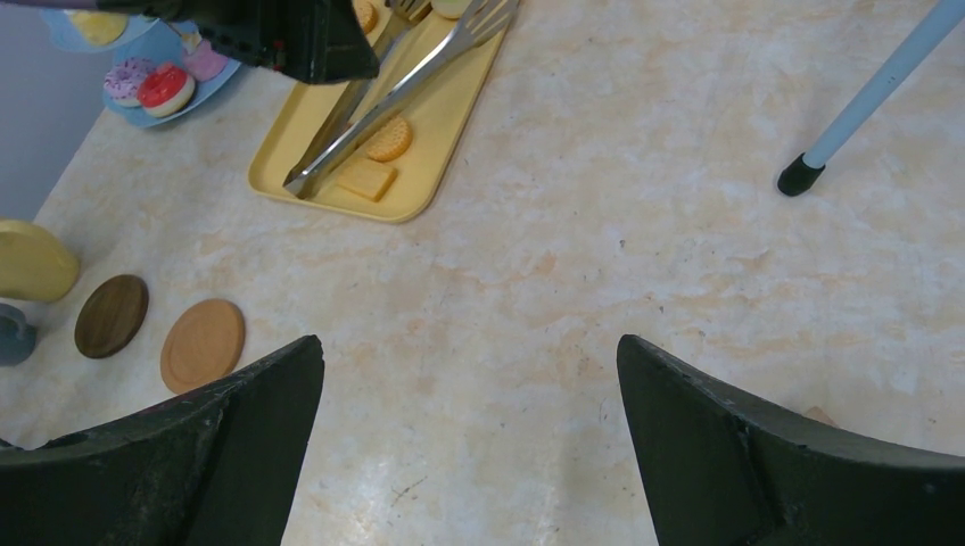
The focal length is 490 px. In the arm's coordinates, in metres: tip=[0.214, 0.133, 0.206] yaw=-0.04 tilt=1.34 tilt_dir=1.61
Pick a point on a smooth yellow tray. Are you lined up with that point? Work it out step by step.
Smooth yellow tray: at (437, 114)
Spot straight below the gripper: (573, 435)
Gap right in the image ~ -0.101 m
Gap up in the image ~ 0.293 m
Image right, in the arm's axes = (cos(yaw), sin(yaw)) = (cos(-0.04), sin(-0.04)) = (0.999, -0.040)
Image up, in the arm's axes = (-sin(yaw), cos(yaw)) = (0.040, 0.999)
Move = gap right * image right + gap up * image up = -0.101 * (0.999, -0.040) + 0.293 * (0.040, 0.999) = (-0.089, 0.297) m
Goal = tip + move = (0.214, 0.133) + (-0.089, 0.297) = (0.125, 0.430) m
Length of the move = sqrt((-0.089)**2 + 0.297**2) = 0.310 m
Lined up (within 0.02 m)? 0.310 >= 0.02, so no
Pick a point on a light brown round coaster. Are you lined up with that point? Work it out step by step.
Light brown round coaster: at (206, 336)
Spot straight below the gripper: (573, 435)
Gap right in the image ~ -0.324 m
Gap up in the image ~ 0.100 m
Image right, in the arm's axes = (cos(yaw), sin(yaw)) = (cos(-0.04), sin(-0.04)) = (0.999, -0.040)
Image up, in the arm's axes = (-sin(yaw), cos(yaw)) = (0.040, 0.999)
Move = gap right * image right + gap up * image up = -0.324 * (0.999, -0.040) + 0.100 * (0.040, 0.999) = (-0.320, 0.113) m
Goal = tip + move = (0.214, 0.133) + (-0.320, 0.113) = (-0.106, 0.246) m
Length of the move = sqrt((-0.320)**2 + 0.113**2) = 0.339 m
Lined up (within 0.02 m)? 0.339 >= 0.02, so no
